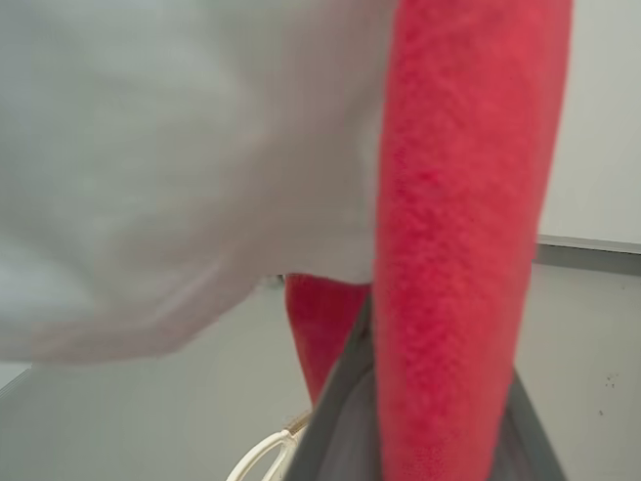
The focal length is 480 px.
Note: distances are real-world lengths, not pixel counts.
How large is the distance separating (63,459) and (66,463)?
0.041 ft

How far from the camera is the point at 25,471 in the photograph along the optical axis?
754mm

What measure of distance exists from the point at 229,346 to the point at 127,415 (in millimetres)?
180

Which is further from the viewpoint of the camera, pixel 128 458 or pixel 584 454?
pixel 128 458

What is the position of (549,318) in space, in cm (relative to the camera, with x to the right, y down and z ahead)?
(37.2, 12.9, 73.3)

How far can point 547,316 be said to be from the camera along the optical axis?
2.422 feet

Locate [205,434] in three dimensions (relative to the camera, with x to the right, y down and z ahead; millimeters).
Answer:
(-161, 279, 725)

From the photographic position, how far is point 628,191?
688 mm

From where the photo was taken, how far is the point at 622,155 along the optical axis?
0.666 metres

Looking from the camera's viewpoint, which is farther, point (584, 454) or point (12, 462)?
point (12, 462)

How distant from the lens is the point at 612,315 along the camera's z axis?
0.701m

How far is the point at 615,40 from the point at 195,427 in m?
0.817

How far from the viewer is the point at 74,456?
0.757 metres

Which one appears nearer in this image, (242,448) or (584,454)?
(584,454)

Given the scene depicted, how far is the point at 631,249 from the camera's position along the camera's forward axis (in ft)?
2.413

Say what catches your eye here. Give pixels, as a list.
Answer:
- red band (464,128)

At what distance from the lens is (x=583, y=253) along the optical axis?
83.8cm

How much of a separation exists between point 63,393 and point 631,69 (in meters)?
1.032
